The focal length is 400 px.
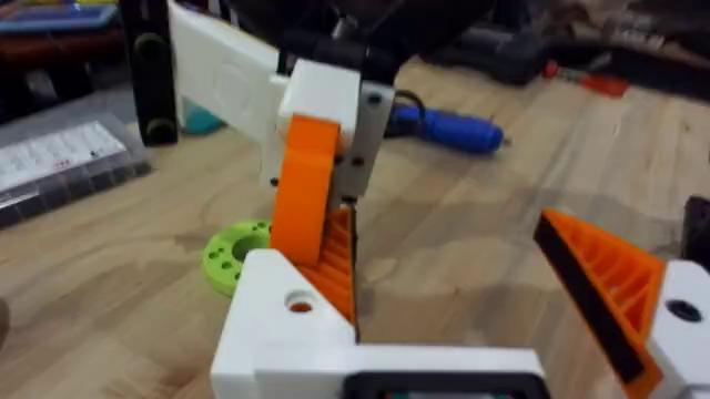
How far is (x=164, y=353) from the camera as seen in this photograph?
1.029ft

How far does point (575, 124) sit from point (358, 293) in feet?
1.67

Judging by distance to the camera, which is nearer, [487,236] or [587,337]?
[587,337]

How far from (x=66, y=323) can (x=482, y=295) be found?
35.7cm

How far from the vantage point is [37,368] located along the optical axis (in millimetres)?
300

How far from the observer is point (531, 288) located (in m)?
0.38

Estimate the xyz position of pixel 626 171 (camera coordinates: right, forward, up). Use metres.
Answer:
(0.376, 0.553, 0.044)

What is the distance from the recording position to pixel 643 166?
1.846ft

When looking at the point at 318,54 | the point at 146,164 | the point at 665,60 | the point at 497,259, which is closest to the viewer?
the point at 318,54

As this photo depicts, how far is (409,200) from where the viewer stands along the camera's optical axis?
0.48m

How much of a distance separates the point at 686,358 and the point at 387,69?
0.564ft

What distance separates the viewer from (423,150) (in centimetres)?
57.7

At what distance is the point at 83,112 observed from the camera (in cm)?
140.3

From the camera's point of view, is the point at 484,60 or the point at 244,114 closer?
the point at 244,114

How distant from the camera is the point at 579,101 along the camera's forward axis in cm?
74.2

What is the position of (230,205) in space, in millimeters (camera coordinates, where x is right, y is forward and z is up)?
(-139, 462, -2)

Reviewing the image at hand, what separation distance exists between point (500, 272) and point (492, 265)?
0.035ft

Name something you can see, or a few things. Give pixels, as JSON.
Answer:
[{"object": "bright green ring-shaped disc", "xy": [236, 254]}]
